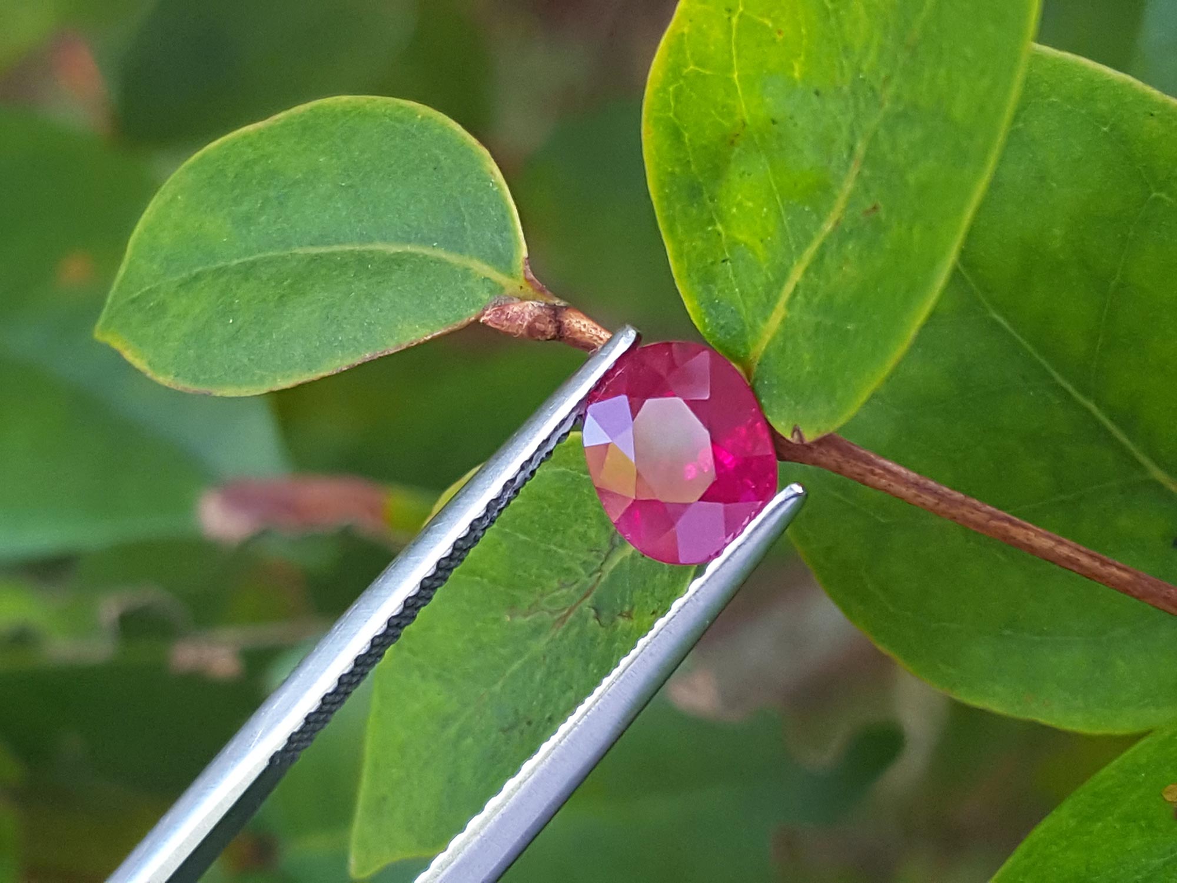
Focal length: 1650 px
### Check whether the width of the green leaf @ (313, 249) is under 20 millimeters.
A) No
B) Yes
B

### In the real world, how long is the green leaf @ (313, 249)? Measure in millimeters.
14 millimeters

